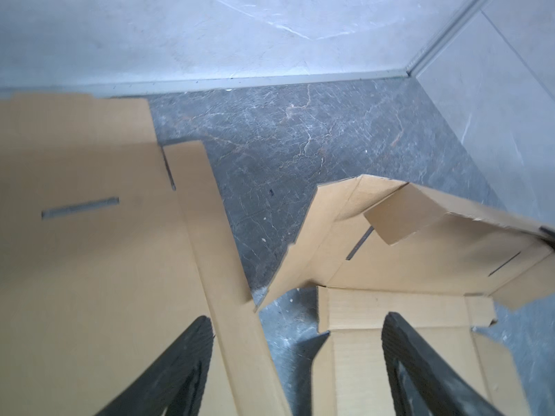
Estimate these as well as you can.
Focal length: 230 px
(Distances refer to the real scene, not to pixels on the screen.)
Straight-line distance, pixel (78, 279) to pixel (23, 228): 2.5 inches.
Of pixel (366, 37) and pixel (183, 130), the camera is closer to pixel (183, 130).
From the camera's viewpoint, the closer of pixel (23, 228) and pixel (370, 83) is pixel (23, 228).
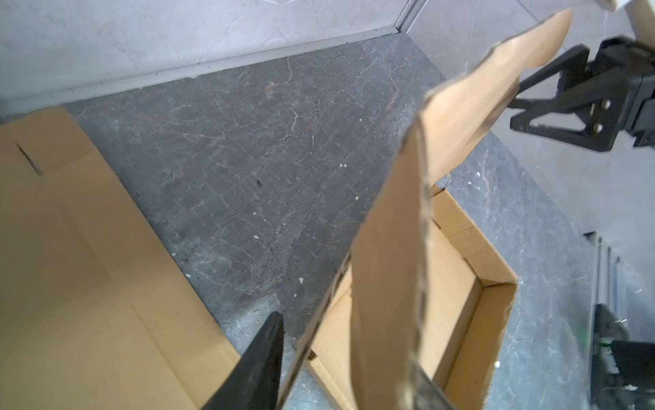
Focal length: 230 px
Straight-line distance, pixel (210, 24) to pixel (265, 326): 14.8 inches.
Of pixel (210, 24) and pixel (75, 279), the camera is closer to pixel (75, 279).
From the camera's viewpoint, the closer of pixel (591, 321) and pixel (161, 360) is pixel (161, 360).
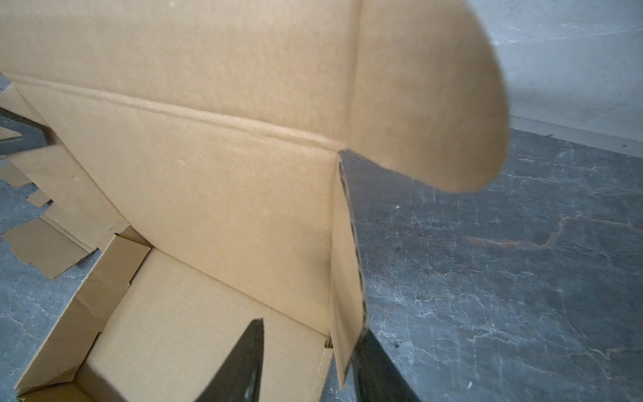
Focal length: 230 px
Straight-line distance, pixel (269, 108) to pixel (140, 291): 13.5 inches.
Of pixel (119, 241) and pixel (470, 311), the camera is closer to pixel (470, 311).
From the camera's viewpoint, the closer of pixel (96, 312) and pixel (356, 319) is pixel (356, 319).
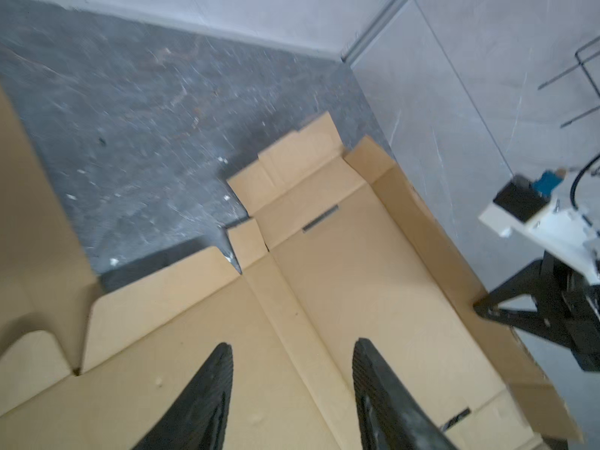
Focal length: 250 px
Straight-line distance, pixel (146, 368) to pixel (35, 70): 11.8 inches.
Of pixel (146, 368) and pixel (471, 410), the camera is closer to pixel (146, 368).
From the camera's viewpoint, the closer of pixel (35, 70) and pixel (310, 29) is pixel (35, 70).
